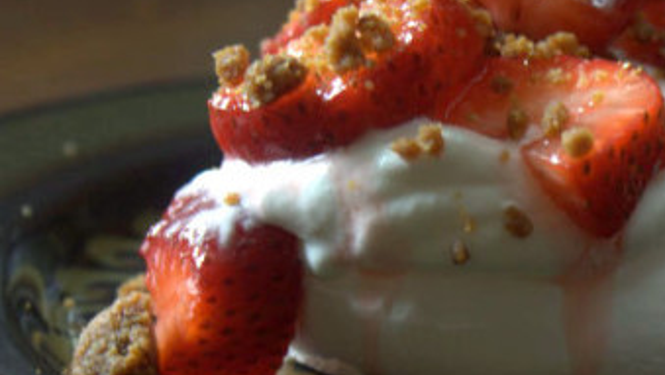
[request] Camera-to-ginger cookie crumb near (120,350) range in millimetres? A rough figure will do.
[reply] 281 millimetres
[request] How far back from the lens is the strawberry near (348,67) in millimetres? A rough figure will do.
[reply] 279 millimetres
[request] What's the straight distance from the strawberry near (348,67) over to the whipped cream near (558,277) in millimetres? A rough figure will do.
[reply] 36 millimetres
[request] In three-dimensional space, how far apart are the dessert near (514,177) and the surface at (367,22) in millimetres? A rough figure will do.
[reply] 26 millimetres
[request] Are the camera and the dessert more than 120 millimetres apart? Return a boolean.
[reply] true
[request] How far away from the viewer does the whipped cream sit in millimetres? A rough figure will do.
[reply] 282 millimetres
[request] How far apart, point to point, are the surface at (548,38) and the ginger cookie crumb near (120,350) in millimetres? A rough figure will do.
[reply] 66 millimetres
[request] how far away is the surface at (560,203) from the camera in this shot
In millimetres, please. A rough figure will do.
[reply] 278 millimetres
